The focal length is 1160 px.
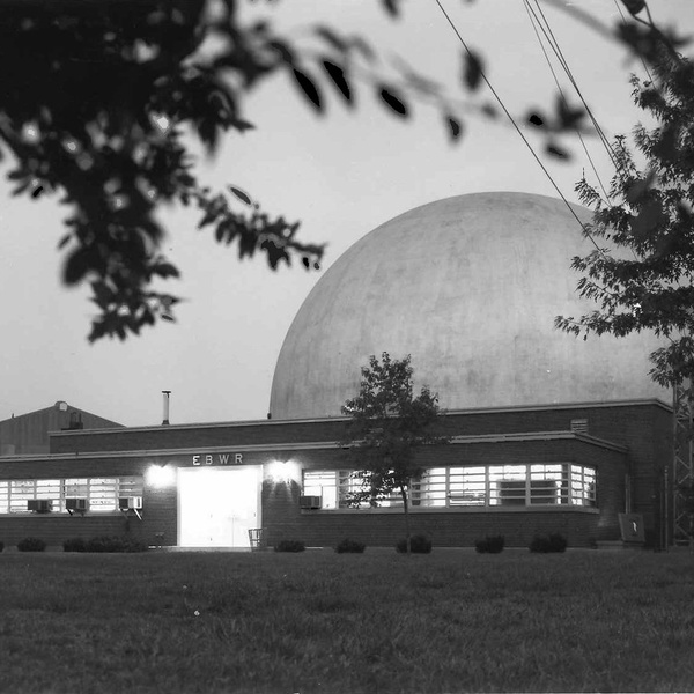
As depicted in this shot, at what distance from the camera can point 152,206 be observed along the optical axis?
3721mm

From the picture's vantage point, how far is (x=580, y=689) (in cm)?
687

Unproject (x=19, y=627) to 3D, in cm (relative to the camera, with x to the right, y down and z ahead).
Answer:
(-273, 234, 965)

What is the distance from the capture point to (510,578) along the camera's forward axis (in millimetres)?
16125

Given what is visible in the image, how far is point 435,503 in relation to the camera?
141ft

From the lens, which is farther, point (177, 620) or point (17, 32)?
point (177, 620)

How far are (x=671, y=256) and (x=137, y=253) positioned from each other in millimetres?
16772

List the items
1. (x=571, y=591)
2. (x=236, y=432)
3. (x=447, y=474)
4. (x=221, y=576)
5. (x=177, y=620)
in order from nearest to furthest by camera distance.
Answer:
(x=177, y=620) < (x=571, y=591) < (x=221, y=576) < (x=447, y=474) < (x=236, y=432)

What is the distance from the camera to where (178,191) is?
4.09 m

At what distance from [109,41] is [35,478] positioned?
5082 centimetres

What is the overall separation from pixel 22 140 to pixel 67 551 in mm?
38071

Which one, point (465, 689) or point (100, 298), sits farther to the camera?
point (465, 689)

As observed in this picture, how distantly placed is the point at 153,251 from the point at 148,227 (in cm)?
16

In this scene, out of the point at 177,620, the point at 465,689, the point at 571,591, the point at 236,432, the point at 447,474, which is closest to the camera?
the point at 465,689

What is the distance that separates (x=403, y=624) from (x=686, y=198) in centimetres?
1136

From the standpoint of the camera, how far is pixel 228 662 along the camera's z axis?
756 centimetres

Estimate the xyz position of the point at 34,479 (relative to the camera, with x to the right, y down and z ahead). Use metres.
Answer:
(-14.10, 5.97, 52.19)

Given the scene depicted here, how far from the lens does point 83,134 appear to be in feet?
12.1

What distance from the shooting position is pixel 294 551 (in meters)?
39.8

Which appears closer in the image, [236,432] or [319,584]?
[319,584]

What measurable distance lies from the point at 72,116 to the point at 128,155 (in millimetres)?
216

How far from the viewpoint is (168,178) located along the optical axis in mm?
3998

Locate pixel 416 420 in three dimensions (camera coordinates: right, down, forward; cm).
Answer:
(212, 222, 3503)
